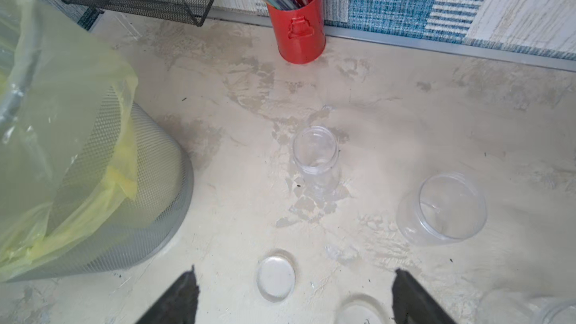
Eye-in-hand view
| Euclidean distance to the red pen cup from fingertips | 396 mm |
